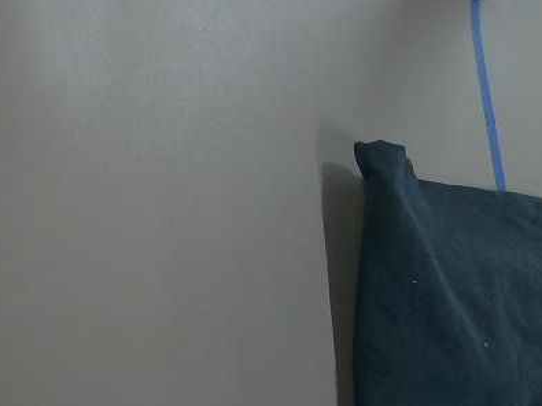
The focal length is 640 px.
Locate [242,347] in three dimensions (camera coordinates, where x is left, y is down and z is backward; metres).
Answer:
(0.015, 0.076, -0.340)

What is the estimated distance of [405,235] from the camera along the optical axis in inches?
14.82

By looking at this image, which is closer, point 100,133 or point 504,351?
point 100,133

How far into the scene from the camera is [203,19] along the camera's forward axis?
1.251 ft

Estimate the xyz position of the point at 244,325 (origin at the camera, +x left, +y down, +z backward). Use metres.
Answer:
(0.014, 0.065, -0.344)

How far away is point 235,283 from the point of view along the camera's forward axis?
34.7 cm

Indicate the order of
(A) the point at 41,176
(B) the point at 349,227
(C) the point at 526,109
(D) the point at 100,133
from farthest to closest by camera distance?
(C) the point at 526,109 > (B) the point at 349,227 > (D) the point at 100,133 > (A) the point at 41,176

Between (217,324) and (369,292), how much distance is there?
3.64 inches

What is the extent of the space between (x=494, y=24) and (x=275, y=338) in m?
0.332

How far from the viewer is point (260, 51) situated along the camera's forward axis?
1.304 ft

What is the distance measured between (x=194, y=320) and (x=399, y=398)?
0.406ft

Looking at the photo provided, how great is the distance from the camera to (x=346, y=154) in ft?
1.354

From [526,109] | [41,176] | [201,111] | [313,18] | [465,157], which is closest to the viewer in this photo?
[41,176]

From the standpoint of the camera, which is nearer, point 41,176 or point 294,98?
point 41,176

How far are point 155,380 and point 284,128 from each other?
6.62 inches

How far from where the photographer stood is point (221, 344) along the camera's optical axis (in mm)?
334

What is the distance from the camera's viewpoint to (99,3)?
34.7cm

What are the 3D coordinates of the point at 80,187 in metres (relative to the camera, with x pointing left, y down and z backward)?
(0.096, -0.008, -0.315)

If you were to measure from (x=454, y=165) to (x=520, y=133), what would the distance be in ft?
0.267

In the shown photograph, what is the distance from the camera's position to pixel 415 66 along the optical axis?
46.6 cm

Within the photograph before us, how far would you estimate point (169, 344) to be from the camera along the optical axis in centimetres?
31.9

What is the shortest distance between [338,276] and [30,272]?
178 millimetres
